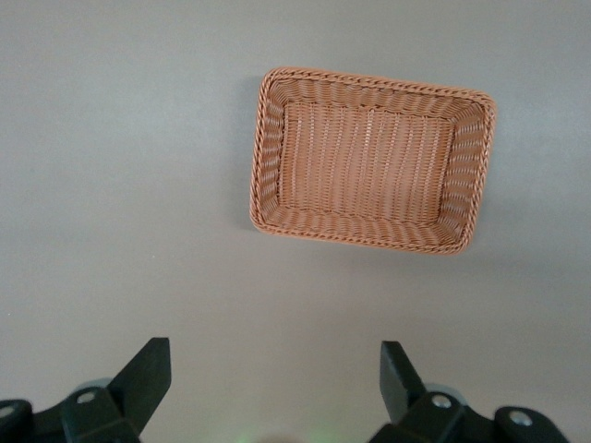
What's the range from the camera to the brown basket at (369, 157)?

about 59.0 centimeters

